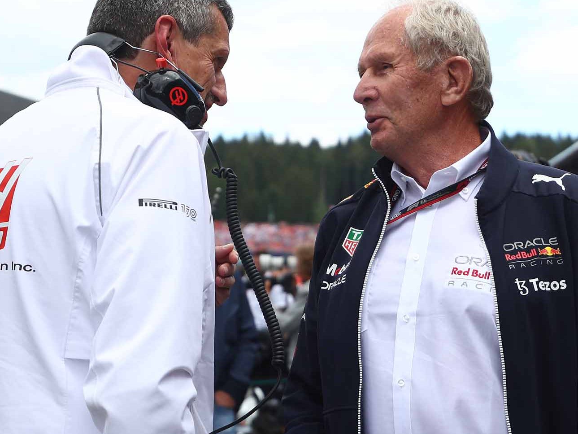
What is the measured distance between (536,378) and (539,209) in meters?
0.47

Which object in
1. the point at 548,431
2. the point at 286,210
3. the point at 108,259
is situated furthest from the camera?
the point at 286,210

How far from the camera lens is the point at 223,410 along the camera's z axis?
671cm

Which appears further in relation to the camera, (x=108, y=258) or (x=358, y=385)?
(x=358, y=385)

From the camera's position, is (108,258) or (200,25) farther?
(200,25)

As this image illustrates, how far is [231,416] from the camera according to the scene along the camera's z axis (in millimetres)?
6772

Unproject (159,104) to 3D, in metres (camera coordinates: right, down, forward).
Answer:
(-0.34, -0.30, 2.26)

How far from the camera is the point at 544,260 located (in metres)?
2.28

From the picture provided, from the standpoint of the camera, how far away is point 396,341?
2.38 metres

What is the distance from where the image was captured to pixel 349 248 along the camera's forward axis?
2.67 meters

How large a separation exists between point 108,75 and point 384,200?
96cm

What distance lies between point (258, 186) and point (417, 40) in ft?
125

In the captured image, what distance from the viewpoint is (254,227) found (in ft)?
130

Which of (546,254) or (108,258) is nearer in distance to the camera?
(108,258)

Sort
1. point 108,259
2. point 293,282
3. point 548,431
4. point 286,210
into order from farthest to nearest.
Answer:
point 286,210 > point 293,282 > point 548,431 > point 108,259

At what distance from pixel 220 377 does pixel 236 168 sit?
1190 inches

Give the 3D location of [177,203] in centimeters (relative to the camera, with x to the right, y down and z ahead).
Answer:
(-24, -3, 184)

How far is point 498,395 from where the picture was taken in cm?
226

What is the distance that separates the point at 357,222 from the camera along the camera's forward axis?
8.98 ft

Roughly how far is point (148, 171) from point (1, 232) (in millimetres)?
379

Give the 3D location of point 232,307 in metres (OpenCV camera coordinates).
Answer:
(-0.43, 0.70, 6.59)

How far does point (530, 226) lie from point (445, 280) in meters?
0.27

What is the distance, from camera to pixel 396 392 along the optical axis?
234 cm
